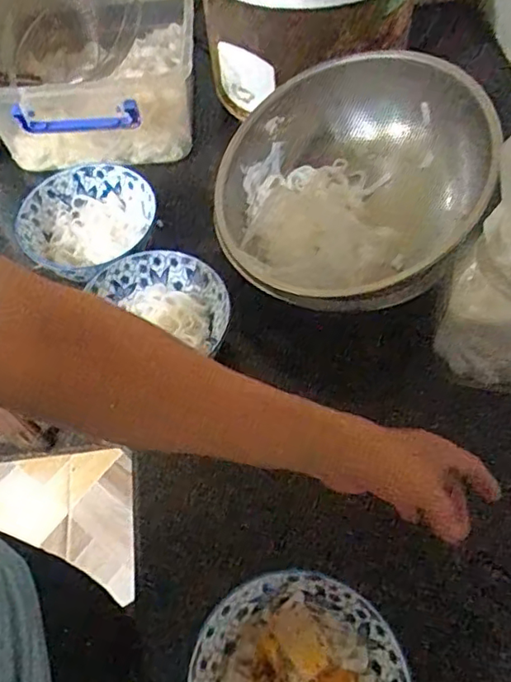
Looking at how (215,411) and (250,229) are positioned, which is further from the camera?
(250,229)

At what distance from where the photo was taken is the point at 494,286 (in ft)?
1.711

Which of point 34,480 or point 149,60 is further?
point 34,480

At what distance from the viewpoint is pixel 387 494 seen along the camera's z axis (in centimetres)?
43.4

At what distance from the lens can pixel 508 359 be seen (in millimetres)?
573

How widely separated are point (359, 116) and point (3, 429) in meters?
0.998

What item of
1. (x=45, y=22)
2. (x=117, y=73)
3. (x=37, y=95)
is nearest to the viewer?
(x=37, y=95)

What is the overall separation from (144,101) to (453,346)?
560 millimetres

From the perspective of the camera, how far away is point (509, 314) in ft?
1.747

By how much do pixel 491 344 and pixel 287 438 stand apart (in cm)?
26.1

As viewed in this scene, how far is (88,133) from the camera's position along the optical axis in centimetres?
83.5

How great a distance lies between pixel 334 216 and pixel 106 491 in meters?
0.920

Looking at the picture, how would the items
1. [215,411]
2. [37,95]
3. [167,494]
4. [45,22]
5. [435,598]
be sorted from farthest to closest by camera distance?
[45,22]
[37,95]
[167,494]
[435,598]
[215,411]

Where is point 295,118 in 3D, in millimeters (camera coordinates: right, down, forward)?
(49, -276, 725)

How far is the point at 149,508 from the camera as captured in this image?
628mm

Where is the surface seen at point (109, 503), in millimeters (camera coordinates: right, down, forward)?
(-325, 361, 1301)

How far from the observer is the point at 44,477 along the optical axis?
1311mm

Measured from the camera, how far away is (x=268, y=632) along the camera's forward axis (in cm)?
49.6

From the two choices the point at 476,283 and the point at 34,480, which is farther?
the point at 34,480

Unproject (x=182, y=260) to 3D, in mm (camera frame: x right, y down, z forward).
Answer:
(-84, -91, 664)

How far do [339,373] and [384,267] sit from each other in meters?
0.148

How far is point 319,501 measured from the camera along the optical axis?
574 millimetres

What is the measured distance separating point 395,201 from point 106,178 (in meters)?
0.368
